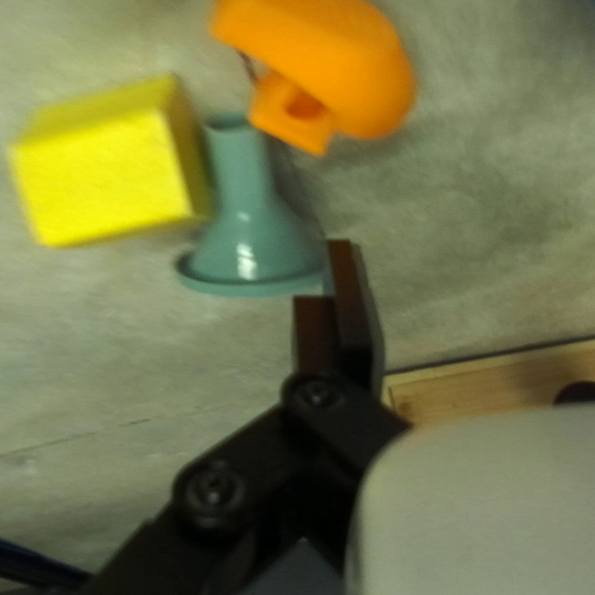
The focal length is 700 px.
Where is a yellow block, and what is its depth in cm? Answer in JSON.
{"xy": [107, 160], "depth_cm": 16.8}
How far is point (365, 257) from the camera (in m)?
0.267
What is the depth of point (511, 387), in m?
0.331
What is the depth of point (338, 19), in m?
0.157
